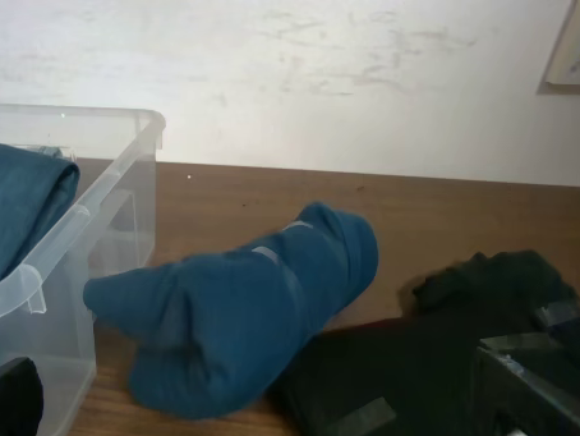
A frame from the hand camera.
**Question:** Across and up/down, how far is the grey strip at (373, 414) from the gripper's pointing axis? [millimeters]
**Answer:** right 70 millimeters, then down 107 millimeters

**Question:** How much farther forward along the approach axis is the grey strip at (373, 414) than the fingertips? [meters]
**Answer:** 0.084 meters

